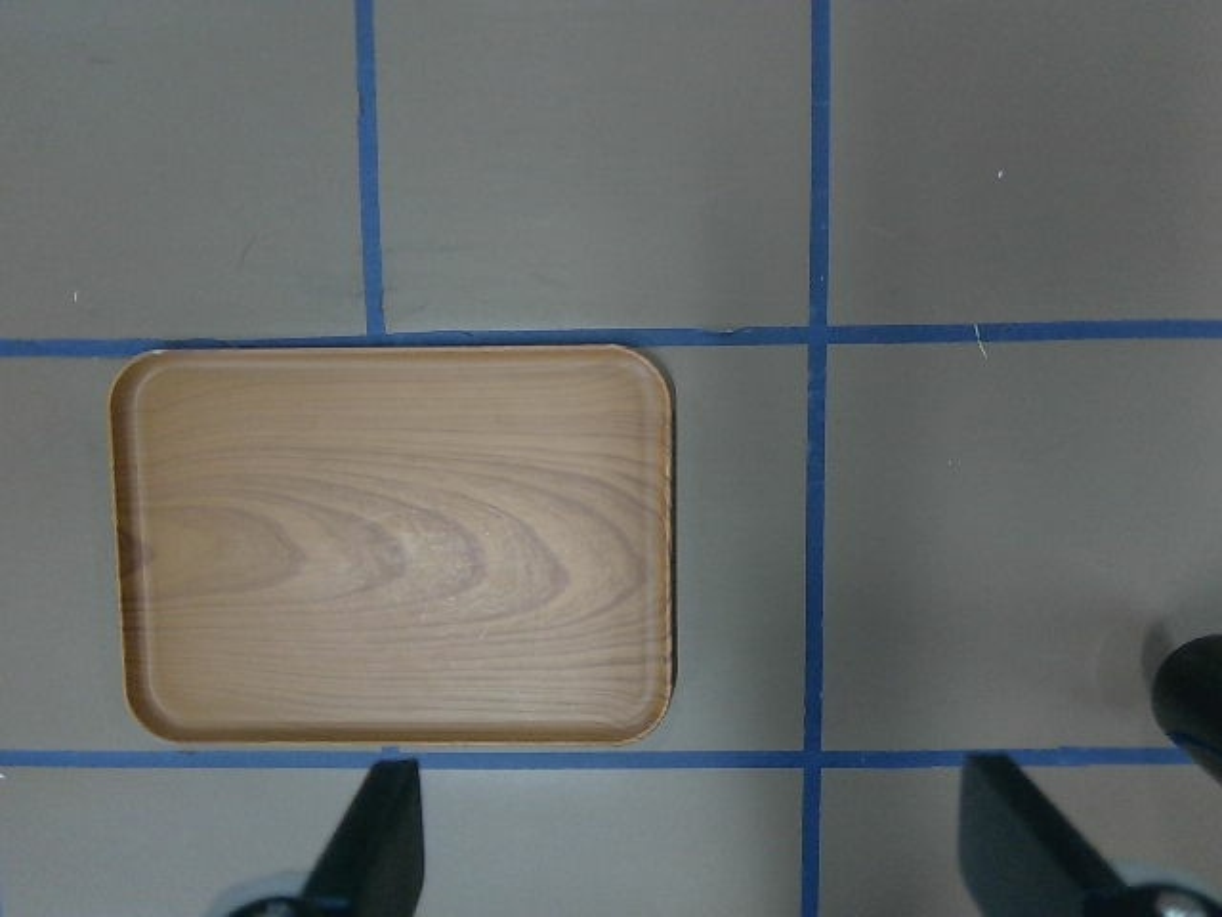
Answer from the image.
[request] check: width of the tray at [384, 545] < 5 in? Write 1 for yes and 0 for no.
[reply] 0
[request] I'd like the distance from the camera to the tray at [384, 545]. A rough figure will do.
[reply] 0.50 m
